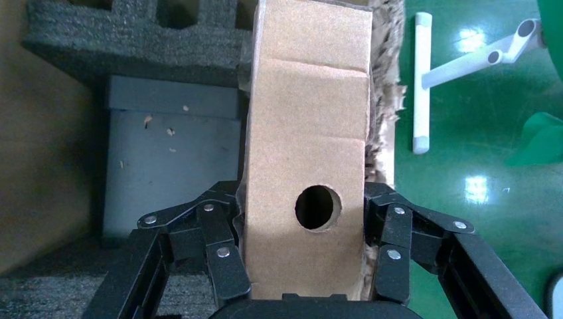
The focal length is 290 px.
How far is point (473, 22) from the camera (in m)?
1.182
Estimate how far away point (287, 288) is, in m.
0.120
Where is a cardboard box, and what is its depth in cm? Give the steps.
Pixel: (309, 100)
Opposite edges: (248, 147), (363, 152)
Span in pixels = sqrt((363 - 248)**2 + (152 - 147)**2) = 115 px
True span ~ 5.0 cm
Distance from the camera = focal length * true span / span in pixels = 290 * 5.0 / 115 = 12.6 cm
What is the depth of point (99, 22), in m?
0.274
